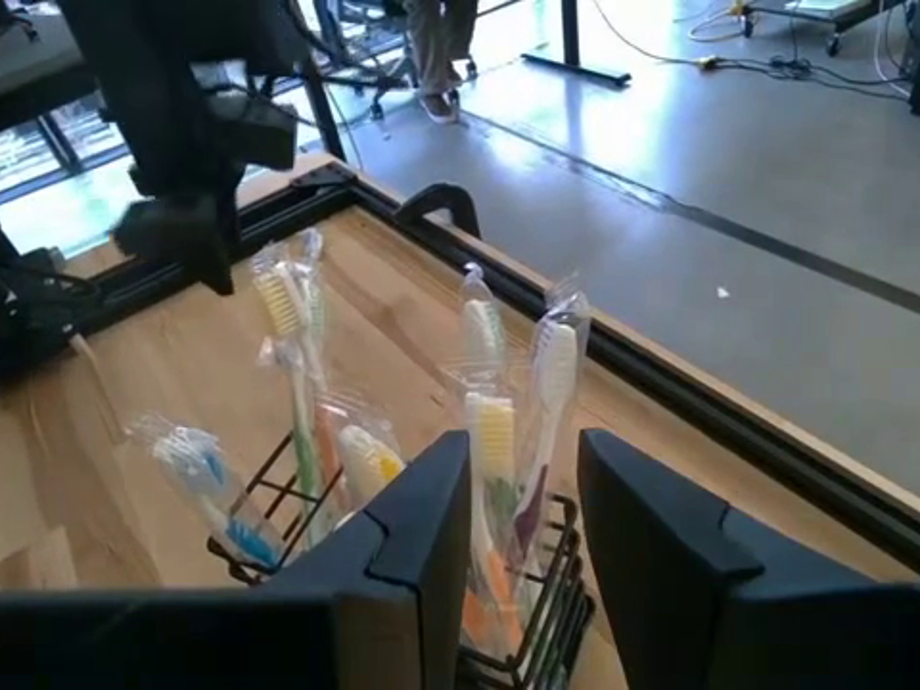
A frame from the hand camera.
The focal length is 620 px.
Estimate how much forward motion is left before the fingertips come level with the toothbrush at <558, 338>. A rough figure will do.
0.10m

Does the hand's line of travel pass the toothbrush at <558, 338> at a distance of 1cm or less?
no

